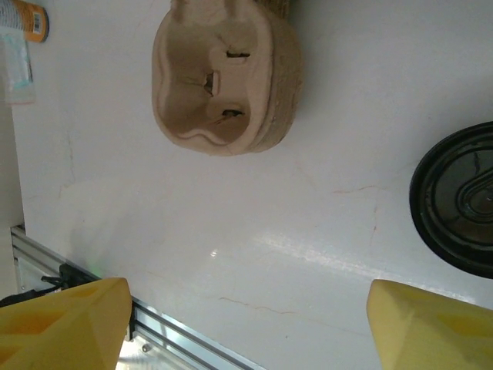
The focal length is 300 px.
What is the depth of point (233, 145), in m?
0.21
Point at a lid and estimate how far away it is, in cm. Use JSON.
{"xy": [451, 196], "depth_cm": 19.2}
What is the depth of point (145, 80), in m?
0.37
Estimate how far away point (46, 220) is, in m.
0.57
